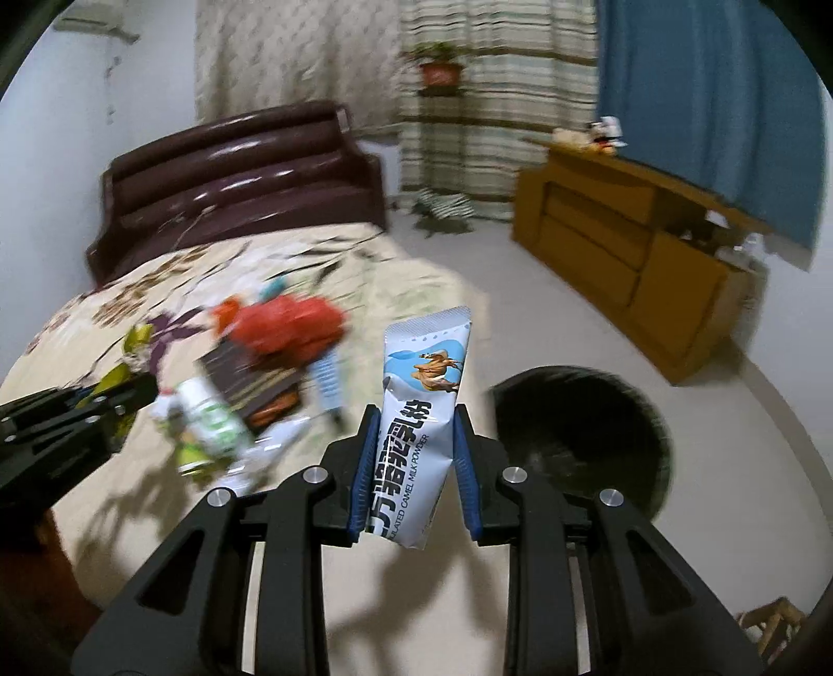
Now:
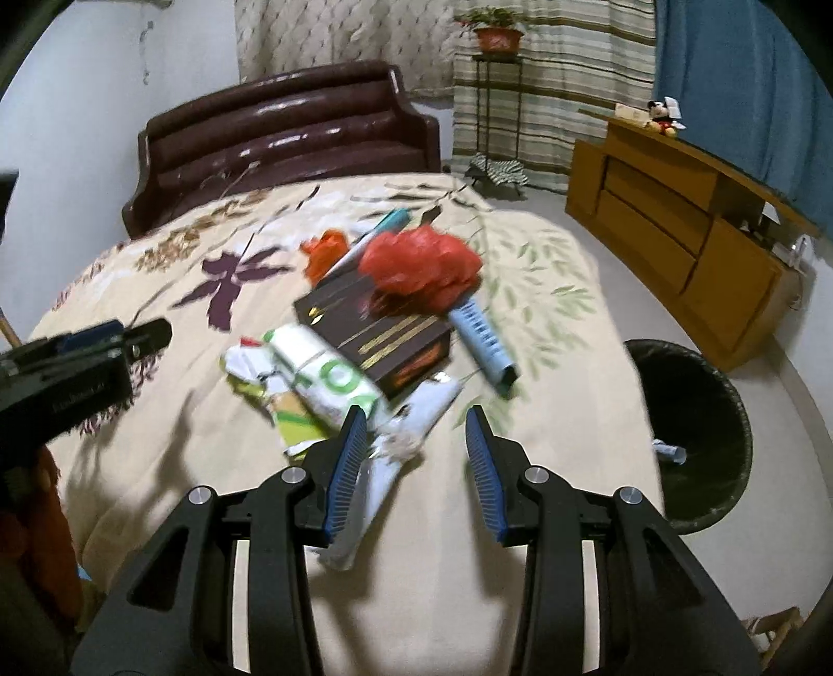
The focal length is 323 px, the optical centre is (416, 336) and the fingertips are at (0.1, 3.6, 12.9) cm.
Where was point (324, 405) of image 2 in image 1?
[201, 438]
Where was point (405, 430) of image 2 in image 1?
[258, 456]
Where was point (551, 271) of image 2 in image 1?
[416, 317]
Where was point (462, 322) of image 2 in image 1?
[314, 372]
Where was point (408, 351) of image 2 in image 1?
[267, 397]
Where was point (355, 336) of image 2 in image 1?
[235, 385]
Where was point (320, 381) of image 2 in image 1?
[202, 420]
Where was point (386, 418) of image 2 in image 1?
[247, 447]
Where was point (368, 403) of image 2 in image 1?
[233, 436]
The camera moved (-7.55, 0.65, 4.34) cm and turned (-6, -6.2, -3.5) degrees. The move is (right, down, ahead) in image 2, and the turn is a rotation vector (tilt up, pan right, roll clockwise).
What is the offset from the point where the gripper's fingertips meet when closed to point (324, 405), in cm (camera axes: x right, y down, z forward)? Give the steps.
Same point in image 1: (201, 438)
Lens distortion: too large to triangulate
Depth ~ 13.4 cm
Right of the camera ~ -4.0 cm
Down from the camera ~ 3.0 cm
Offset = (right, down, depth) - fingertips = (-4.0, 3.0, 13.4) - (0.1, 3.6, 12.9) = (-4.1, -0.6, 0.5) cm
Between the fingers? maybe
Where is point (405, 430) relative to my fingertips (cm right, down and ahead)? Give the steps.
Same point in image 1: (258, 456)
Lens distortion: too large to triangulate
Depth ~ 14.2 cm
Right of the camera ~ -0.5 cm
Down from the camera ~ 4.3 cm
Offset = (right, down, depth) - fingertips = (-0.5, 4.3, 14.2) - (0.1, 3.6, 12.9) = (-0.6, 0.7, 1.3) cm
Between the fingers? maybe
